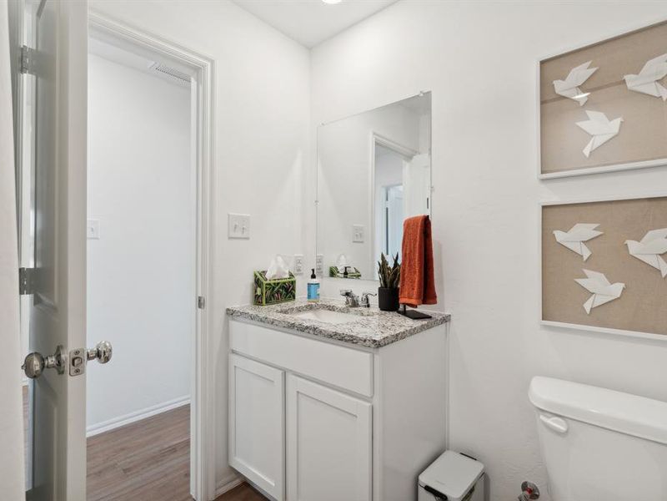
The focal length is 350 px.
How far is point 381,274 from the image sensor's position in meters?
1.75

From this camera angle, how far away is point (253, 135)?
194 cm

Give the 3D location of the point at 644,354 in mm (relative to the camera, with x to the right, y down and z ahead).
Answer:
(1042, 347, 1134)

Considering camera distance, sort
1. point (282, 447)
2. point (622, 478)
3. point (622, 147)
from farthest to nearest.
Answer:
point (282, 447) → point (622, 147) → point (622, 478)

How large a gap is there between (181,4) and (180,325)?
2041 mm

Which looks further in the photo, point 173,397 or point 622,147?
point 173,397

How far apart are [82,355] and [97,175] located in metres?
1.96

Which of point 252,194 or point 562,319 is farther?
point 252,194

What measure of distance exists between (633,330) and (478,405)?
0.66 metres

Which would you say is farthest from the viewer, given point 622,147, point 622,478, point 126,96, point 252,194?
point 126,96

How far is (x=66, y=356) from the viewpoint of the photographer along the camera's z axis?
2.44ft

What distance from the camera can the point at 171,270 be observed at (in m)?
2.65

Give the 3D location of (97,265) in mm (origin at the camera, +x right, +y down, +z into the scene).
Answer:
(-1493, 98, 2311)

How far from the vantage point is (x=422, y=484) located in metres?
1.31

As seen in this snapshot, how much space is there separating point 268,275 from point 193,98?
0.96 metres

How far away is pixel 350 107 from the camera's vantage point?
2017 millimetres

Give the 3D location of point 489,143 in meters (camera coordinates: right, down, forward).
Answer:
(0.67, -0.46, 1.48)

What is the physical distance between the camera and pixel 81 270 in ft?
2.53

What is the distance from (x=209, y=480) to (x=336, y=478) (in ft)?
2.47

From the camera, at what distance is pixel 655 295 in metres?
1.11

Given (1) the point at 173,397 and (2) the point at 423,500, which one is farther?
(1) the point at 173,397

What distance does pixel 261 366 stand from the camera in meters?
1.62

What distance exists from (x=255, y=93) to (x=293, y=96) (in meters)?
0.29
